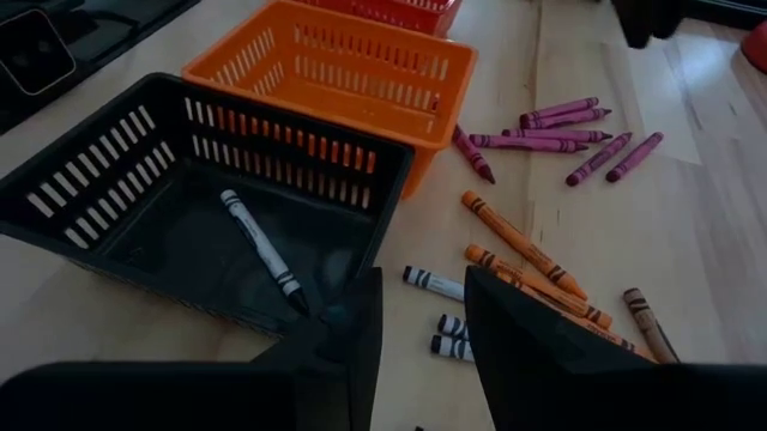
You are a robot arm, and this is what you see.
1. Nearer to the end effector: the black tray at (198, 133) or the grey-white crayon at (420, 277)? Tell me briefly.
the grey-white crayon
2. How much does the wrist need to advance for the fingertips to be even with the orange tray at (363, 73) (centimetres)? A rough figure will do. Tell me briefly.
Something like 22 centimeters.
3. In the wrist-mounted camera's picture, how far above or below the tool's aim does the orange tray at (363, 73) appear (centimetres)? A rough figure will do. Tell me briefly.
Looks like 5 centimeters up.
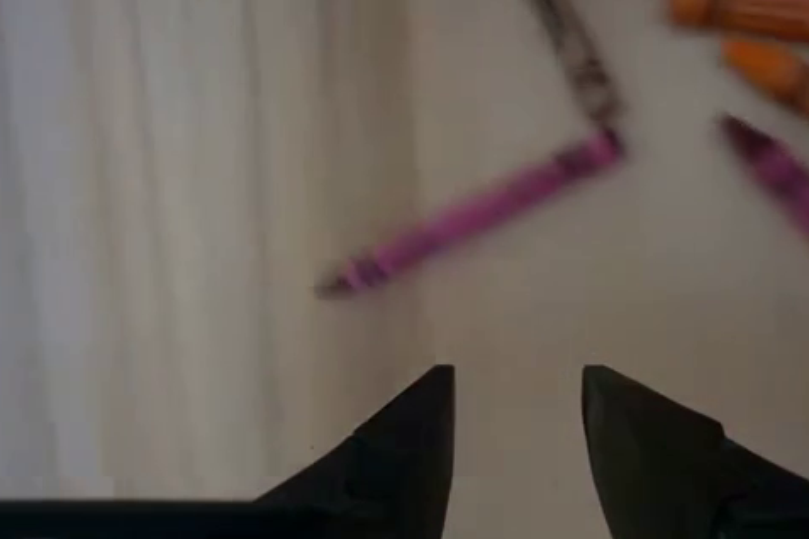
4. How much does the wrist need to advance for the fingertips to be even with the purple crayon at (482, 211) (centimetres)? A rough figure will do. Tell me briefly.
Something like 5 centimeters.
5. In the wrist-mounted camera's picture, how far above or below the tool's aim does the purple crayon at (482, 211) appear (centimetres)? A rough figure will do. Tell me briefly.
Looks like 3 centimeters up.
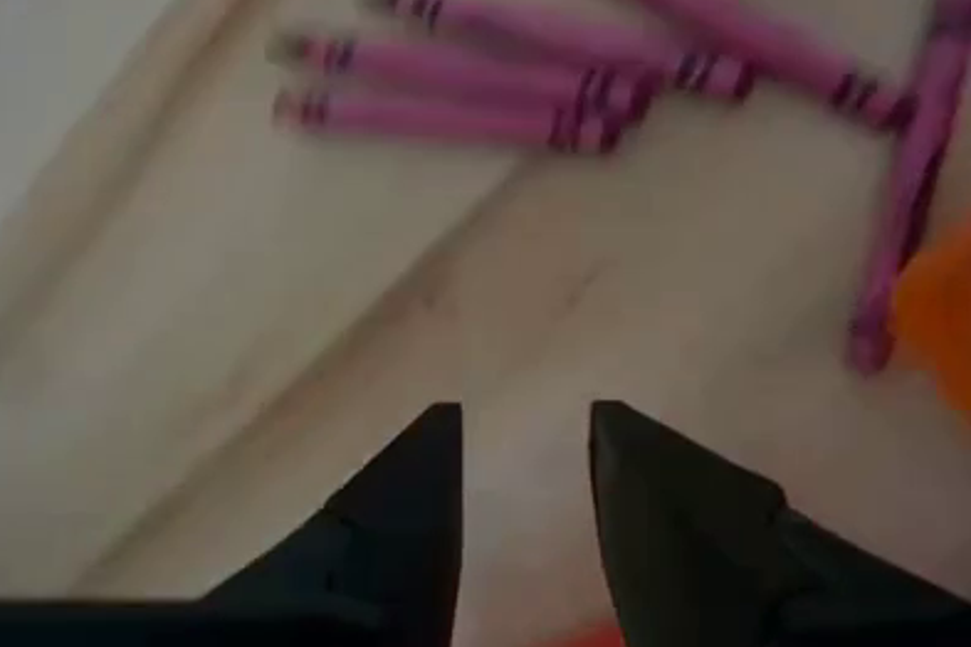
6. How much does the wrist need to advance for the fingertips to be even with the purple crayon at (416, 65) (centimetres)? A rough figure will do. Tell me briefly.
Something like 10 centimeters.
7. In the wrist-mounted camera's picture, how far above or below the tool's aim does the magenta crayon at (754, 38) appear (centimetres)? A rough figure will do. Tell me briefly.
Looks like 5 centimeters up.
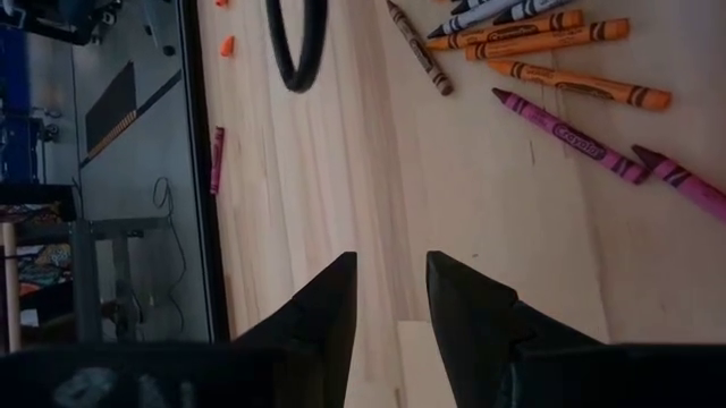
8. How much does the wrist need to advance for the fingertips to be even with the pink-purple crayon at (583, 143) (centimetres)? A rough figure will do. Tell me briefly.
Something like 9 centimeters.
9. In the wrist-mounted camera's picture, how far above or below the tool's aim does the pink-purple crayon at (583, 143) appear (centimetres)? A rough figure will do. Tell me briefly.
Looks like 2 centimeters up.
